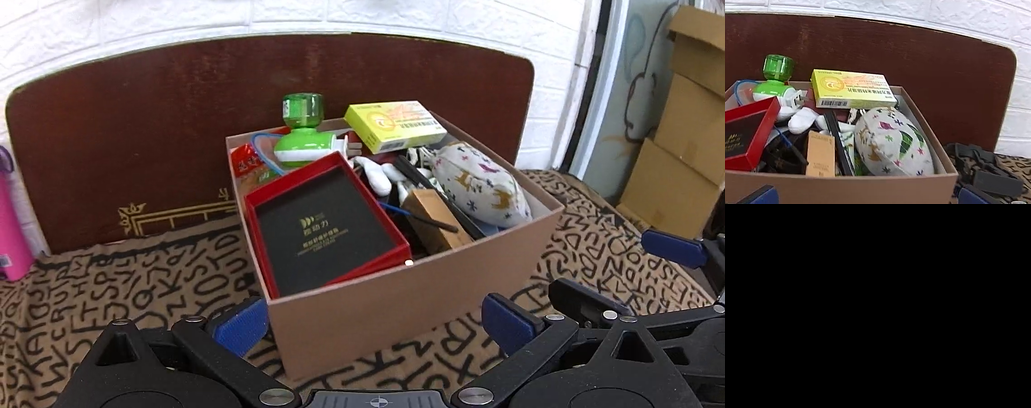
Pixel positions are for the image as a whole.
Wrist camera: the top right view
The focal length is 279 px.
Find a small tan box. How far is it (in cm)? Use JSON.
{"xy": [820, 153], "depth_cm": 28.7}
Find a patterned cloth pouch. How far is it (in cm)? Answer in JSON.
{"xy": [892, 142], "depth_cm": 27.2}
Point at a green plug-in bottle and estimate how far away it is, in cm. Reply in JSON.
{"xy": [775, 82], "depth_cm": 39.4}
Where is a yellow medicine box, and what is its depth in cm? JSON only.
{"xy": [853, 88], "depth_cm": 41.0}
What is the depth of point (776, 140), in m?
0.315
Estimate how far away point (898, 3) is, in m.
0.485
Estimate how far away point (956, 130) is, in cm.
54.3
